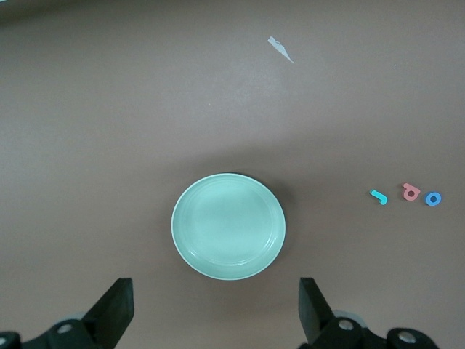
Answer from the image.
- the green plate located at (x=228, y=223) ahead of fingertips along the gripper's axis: 33.4 cm
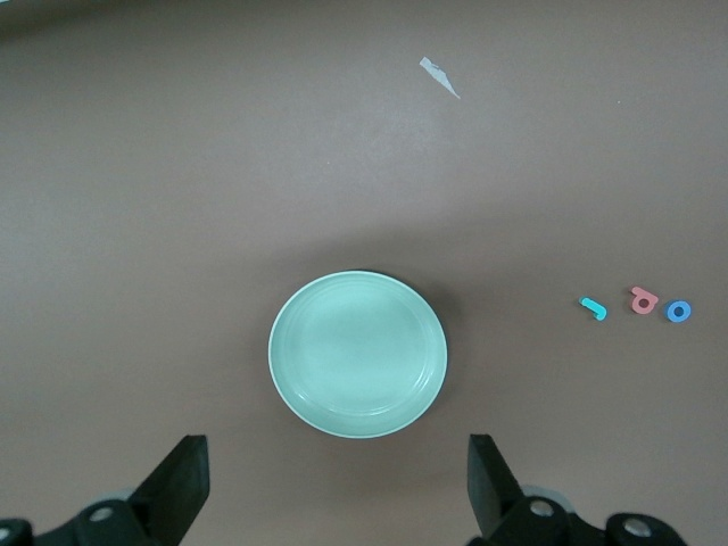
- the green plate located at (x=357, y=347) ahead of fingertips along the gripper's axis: 33.4 cm
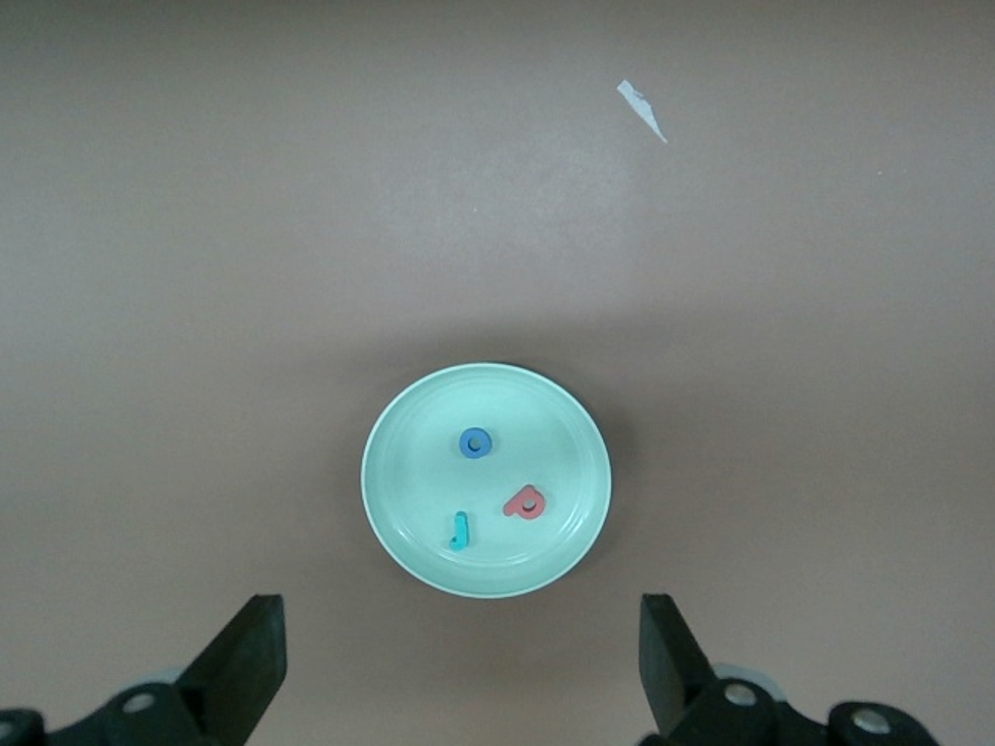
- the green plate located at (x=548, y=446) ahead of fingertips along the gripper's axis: 32.1 cm
